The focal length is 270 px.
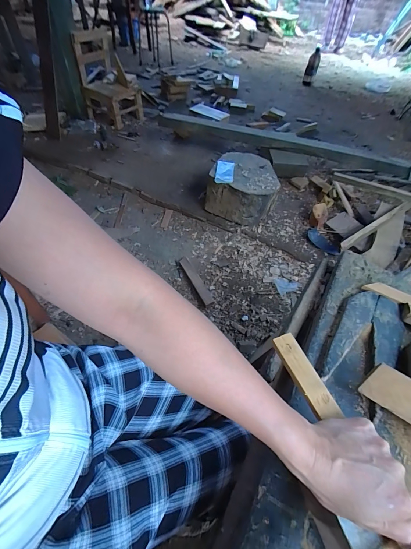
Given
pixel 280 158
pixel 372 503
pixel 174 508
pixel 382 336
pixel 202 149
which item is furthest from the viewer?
pixel 202 149

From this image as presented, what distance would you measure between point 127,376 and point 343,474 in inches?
14.15

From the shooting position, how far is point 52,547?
28.8cm

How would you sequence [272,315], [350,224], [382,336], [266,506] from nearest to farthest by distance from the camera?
[266,506] → [382,336] → [272,315] → [350,224]

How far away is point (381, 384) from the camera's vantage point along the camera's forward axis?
35.5 centimetres

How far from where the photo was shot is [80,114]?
214.6 cm

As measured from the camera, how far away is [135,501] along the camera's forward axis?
36.4 cm

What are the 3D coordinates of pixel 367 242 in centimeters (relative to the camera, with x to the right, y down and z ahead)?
(80.2, -15.9, 133.2)

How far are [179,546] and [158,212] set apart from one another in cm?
143.6

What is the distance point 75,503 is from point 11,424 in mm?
219

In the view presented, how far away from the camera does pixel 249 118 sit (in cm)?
255.1

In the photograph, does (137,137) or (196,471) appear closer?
(196,471)

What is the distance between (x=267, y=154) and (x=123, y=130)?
114.3cm

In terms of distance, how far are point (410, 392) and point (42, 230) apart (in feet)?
1.46

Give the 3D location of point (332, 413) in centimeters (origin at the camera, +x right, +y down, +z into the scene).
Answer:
(14.4, 15.7, 29.8)

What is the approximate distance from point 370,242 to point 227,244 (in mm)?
711

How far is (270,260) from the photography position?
1398 mm

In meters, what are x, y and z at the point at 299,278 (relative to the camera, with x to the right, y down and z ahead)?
(0.469, 0.023, 1.336)

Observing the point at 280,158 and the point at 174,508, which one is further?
the point at 280,158

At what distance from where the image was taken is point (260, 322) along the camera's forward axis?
3.935 ft

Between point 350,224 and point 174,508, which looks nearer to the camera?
point 174,508

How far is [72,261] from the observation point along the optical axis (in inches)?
7.16

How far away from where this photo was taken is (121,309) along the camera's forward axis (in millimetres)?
213
